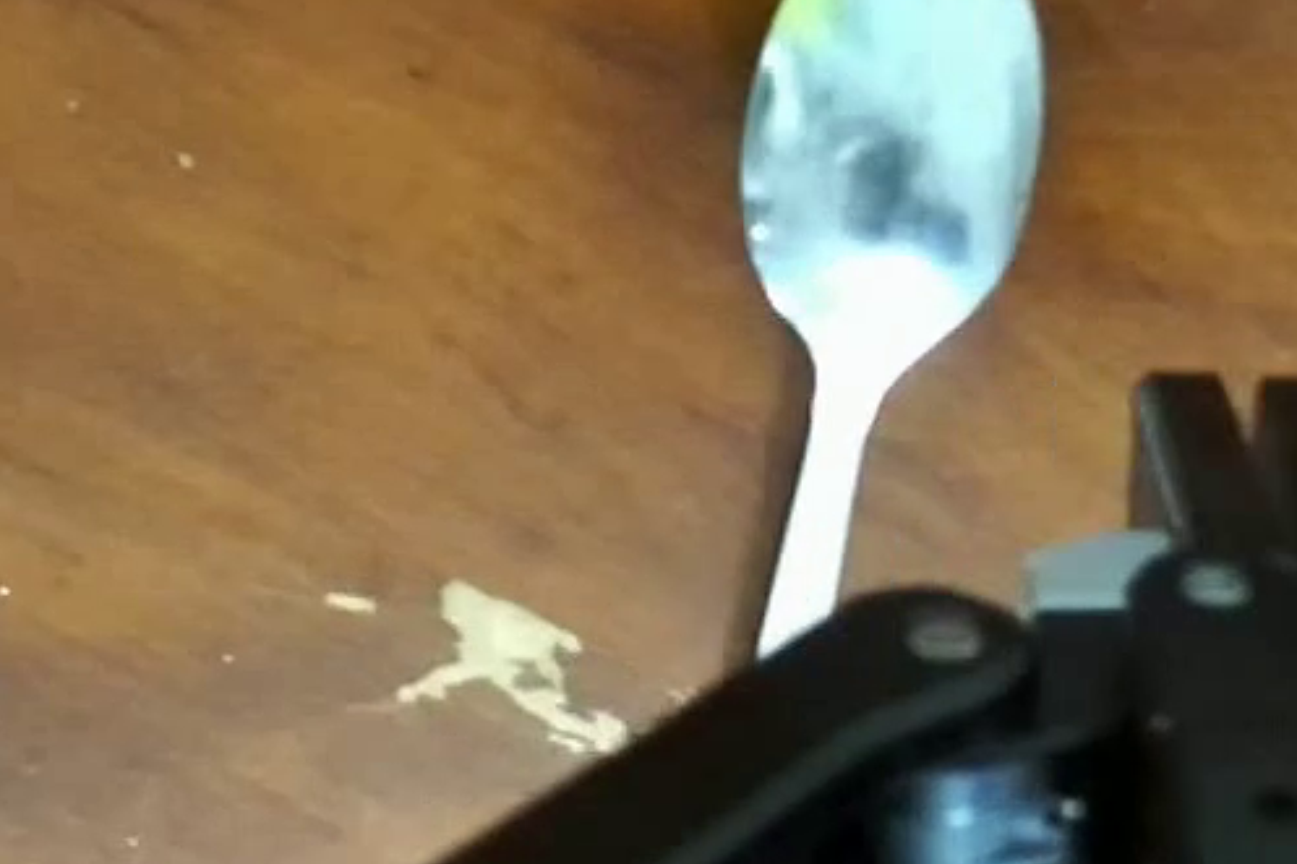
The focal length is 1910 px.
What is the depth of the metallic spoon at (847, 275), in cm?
20.0
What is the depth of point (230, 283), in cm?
20.8
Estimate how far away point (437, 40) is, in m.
0.202
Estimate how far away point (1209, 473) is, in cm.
14.7
